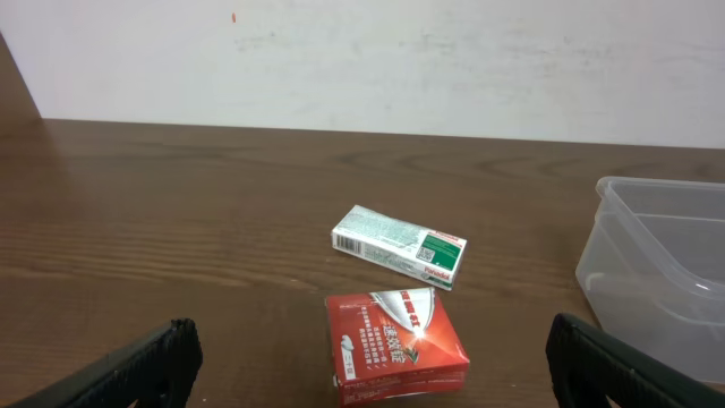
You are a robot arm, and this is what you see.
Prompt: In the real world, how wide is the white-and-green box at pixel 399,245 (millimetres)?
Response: 47

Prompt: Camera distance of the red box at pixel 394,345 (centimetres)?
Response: 23.9

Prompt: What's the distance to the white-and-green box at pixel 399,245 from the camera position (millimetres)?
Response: 334

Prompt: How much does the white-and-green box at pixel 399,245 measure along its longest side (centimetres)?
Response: 11.7

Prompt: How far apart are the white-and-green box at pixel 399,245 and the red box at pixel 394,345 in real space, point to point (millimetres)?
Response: 110

